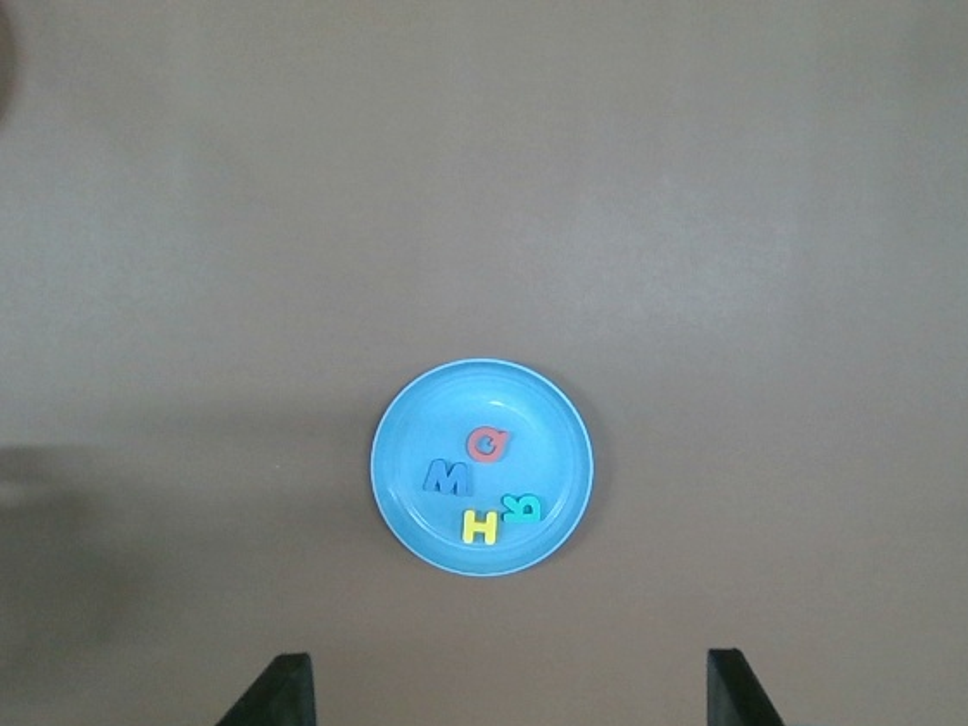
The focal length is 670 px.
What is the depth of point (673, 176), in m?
0.585
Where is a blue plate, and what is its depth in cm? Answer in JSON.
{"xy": [480, 464], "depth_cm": 60.9}
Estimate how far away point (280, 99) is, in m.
0.572
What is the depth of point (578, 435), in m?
0.594
